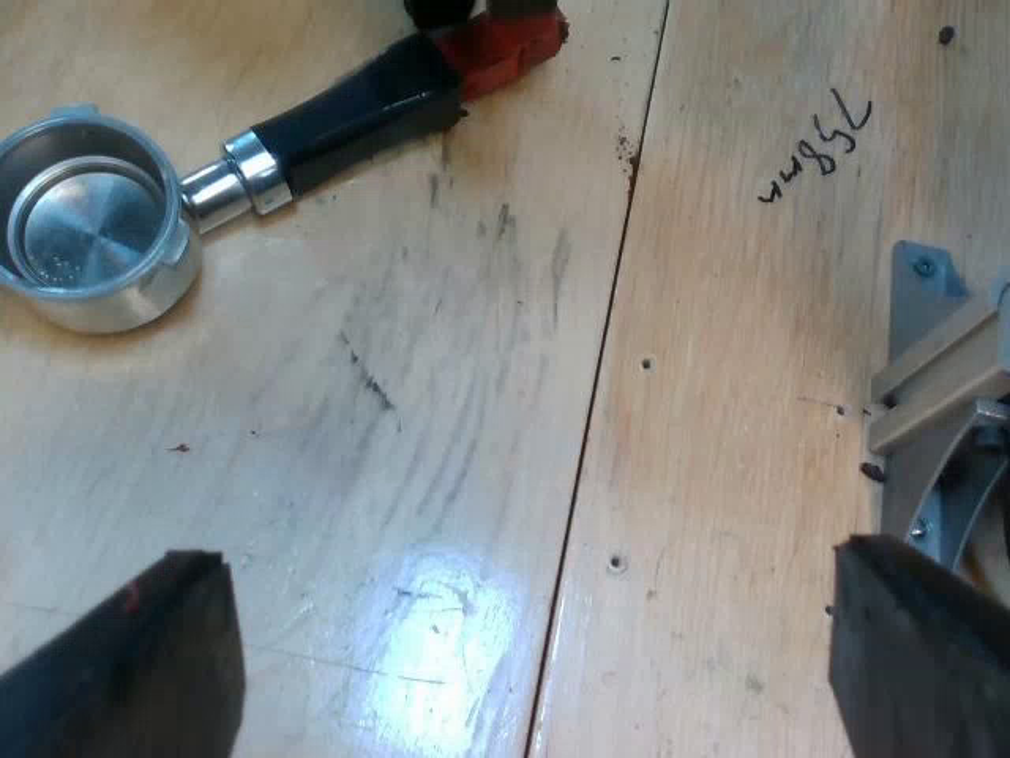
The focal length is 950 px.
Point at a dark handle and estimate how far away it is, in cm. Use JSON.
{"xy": [401, 98], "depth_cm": 32.5}
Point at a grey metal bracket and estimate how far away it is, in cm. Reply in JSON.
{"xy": [941, 438], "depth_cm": 29.3}
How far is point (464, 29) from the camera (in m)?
0.342
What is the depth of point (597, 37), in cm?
37.8
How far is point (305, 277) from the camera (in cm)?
32.4
